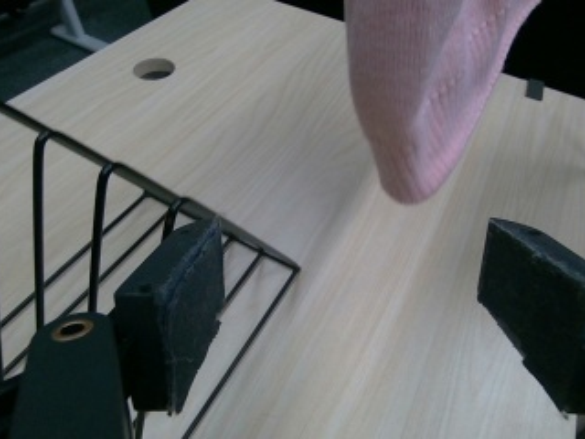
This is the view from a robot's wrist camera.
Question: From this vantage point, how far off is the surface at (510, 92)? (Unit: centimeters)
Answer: about 50.3 cm

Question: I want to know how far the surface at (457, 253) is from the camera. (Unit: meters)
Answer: about 0.342 m

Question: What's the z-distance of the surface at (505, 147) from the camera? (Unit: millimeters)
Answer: about 434 mm

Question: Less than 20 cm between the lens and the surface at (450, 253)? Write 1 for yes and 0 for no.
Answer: 0

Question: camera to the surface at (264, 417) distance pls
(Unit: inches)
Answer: about 10.2 in

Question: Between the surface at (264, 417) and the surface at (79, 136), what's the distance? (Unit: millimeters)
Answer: about 335 mm

